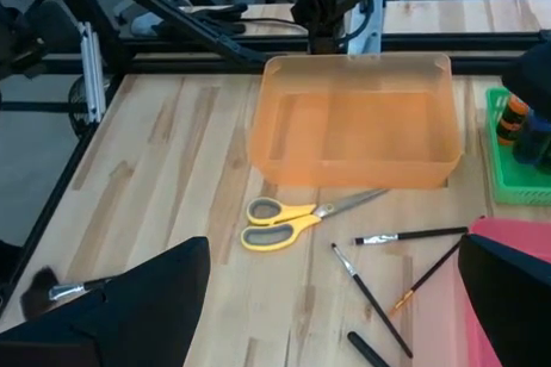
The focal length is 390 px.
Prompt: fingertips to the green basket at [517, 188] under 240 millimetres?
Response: No

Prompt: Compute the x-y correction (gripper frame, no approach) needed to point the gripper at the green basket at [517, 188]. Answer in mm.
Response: Right by 220 millimetres; down by 93 millimetres

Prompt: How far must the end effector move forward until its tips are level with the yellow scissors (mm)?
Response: About 350 millimetres

